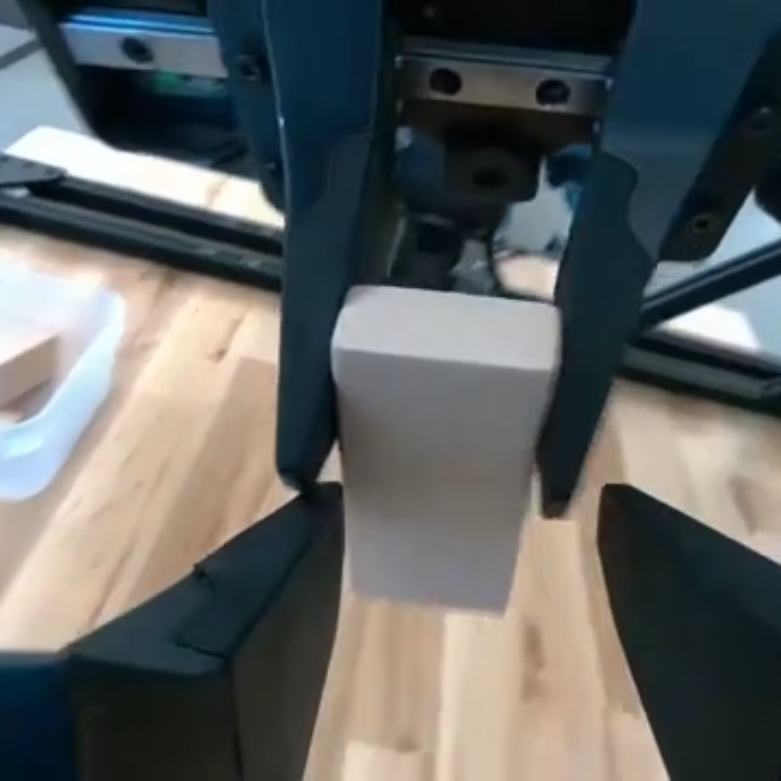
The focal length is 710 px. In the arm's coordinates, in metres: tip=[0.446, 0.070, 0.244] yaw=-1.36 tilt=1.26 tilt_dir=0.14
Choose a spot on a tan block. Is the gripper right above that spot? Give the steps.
Tan block: pixel (3, 363)
Spot straight below the gripper: below the picture
Gap right in the picture ≈ -0.209 m
Gap up in the picture ≈ 0.248 m
Picture right, in the arm's axes = (cos(yaw), sin(yaw)) = (cos(-1.36), sin(-1.36)) = (0.209, -0.978)
Picture up, in the arm's axes = (-sin(yaw), cos(yaw)) = (0.978, 0.209)
Move = gap right × picture right + gap up × picture up = -0.209 × (0.209, -0.978) + 0.248 × (0.978, 0.209) = (0.199, 0.256) m
Goal = tip + move = (0.446, 0.070) + (0.199, 0.256) = (0.645, 0.326) m
Length of the move = √(0.199² + 0.256²) = 0.324 m
Lined up (within 0.02 m)? 0.324 ≥ 0.02, so no
